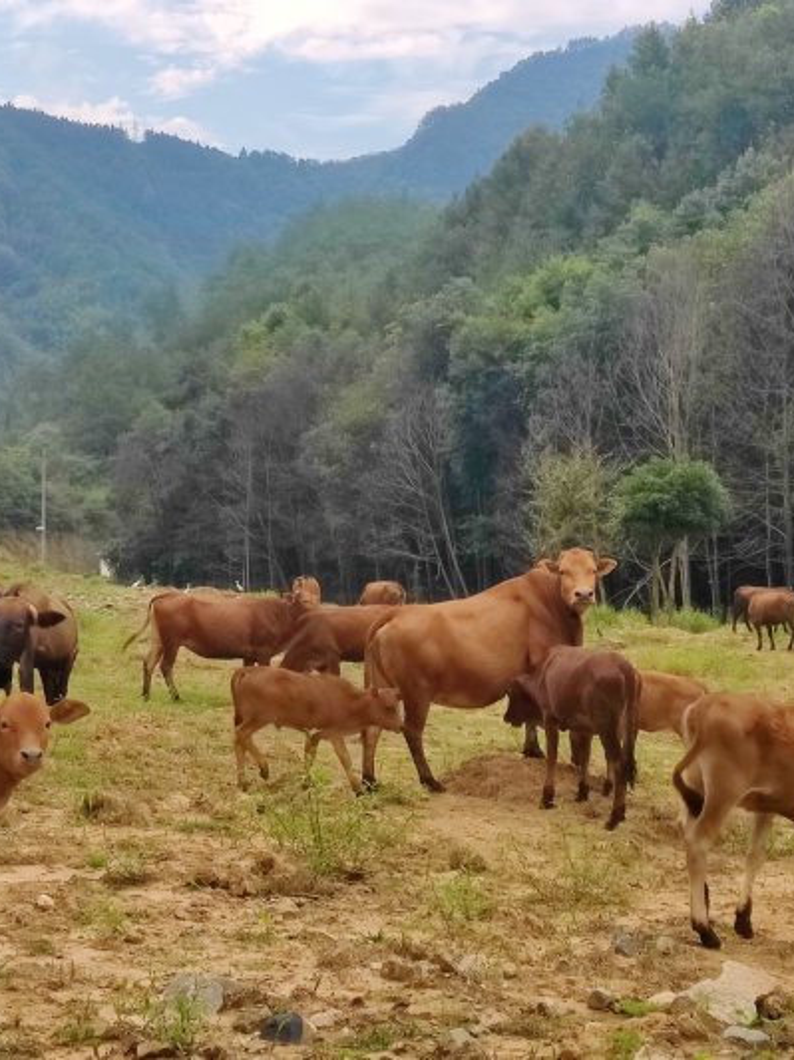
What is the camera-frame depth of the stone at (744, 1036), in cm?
651.2
